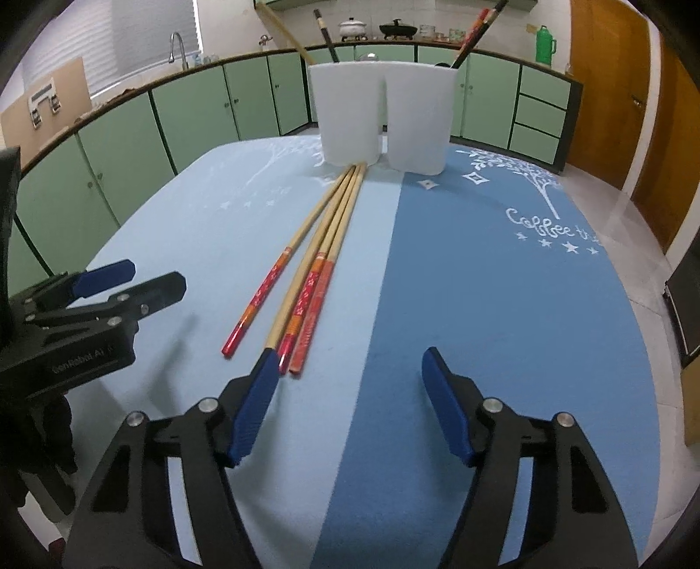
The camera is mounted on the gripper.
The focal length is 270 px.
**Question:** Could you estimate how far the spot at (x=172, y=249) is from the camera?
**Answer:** 20.8 cm.

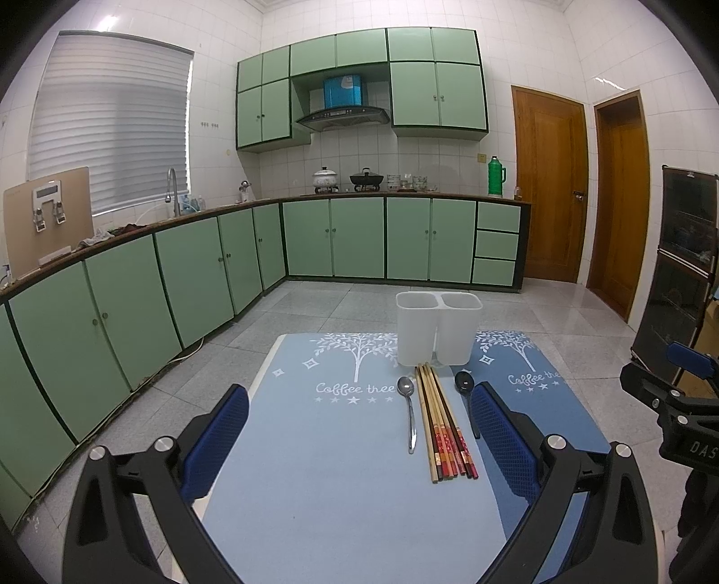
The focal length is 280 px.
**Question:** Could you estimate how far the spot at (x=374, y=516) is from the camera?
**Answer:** 23.6 cm.

